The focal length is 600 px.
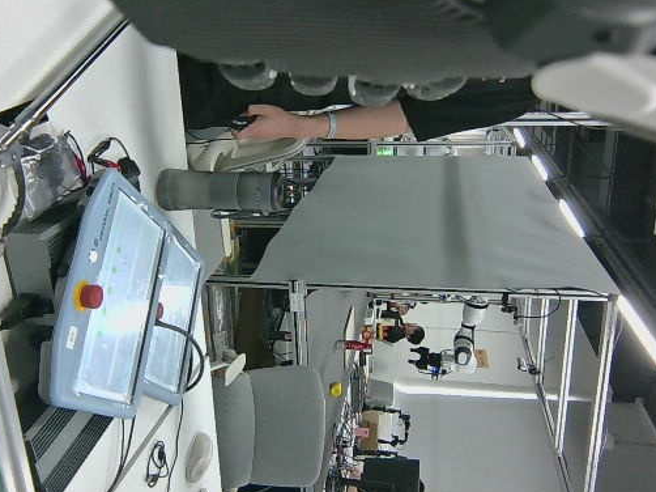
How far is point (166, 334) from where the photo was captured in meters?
1.026

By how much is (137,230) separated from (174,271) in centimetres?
18.3

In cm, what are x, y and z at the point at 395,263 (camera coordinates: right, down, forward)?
(23.8, 6.2, 215.1)

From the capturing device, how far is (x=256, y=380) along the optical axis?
5.703 feet

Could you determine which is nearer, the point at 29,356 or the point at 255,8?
the point at 255,8

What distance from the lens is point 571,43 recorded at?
0.082 metres

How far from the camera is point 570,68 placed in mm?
87

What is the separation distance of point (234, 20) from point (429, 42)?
3.0cm

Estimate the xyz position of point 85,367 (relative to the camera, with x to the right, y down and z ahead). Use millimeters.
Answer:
(-297, 148, 741)

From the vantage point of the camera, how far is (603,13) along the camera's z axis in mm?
71

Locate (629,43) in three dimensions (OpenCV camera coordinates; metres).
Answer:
(0.042, -0.028, 0.084)

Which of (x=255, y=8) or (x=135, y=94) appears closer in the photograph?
(x=255, y=8)

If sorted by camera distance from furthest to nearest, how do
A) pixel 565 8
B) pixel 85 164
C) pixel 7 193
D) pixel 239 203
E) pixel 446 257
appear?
pixel 446 257 → pixel 239 203 → pixel 85 164 → pixel 7 193 → pixel 565 8

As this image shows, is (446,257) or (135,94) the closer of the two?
(135,94)

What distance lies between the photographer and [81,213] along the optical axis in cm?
77.6

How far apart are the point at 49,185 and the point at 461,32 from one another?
30.73 inches

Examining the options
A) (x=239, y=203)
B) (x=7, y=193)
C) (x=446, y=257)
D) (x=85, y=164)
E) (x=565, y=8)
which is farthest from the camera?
(x=446, y=257)

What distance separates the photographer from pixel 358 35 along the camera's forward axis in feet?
0.295

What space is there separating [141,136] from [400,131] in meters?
0.597

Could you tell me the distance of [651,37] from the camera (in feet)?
0.273

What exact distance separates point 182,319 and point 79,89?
1.416ft

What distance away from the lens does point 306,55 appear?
0.098m

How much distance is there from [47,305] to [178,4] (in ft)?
2.422
